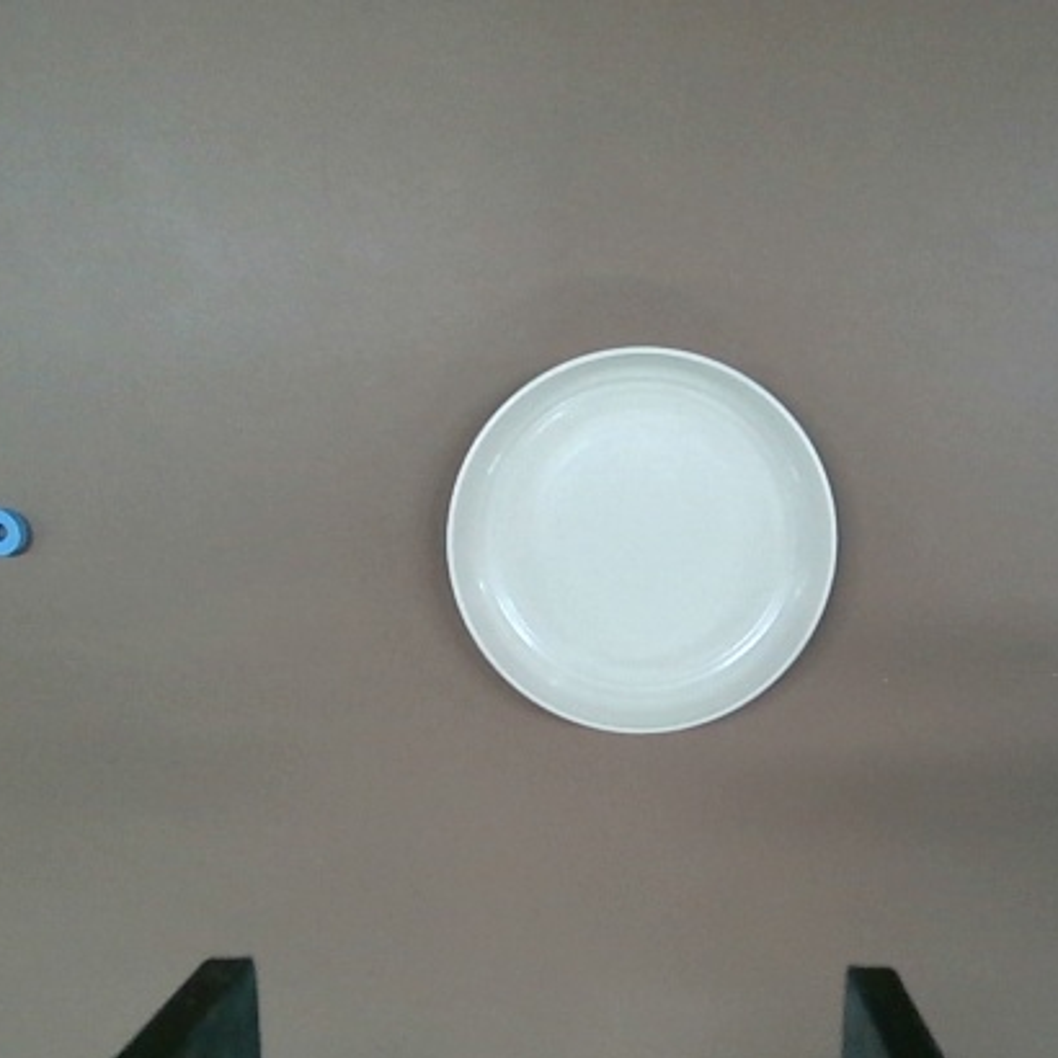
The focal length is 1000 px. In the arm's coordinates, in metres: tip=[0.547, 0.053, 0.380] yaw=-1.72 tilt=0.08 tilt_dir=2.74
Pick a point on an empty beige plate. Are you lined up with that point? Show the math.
Empty beige plate: pixel (641, 538)
Going straight down, the gripper lands at: (611, 600)
Error right in the picture ≈ 0.016 m
Error up in the picture ≈ 0.033 m
Picture right, in the arm's axes = (cos(yaw), sin(yaw)) = (cos(-1.72), sin(-1.72)) = (-0.149, -0.989)
Picture up, in the arm's axes = (-sin(yaw), cos(yaw)) = (0.989, -0.149)
Move = error right × picture right + error up × picture up = 0.016 × (-0.149, -0.989) + 0.033 × (0.989, -0.149) = (0.030, -0.021) m
Goal = tip + move = (0.547, 0.053) + (0.030, -0.021) = (0.577, 0.032) m
Distance to move = √(0.030² + (-0.021)²) = 0.037 m
Lined up (within 0.02 m)? 0.037 ≥ 0.02, so no
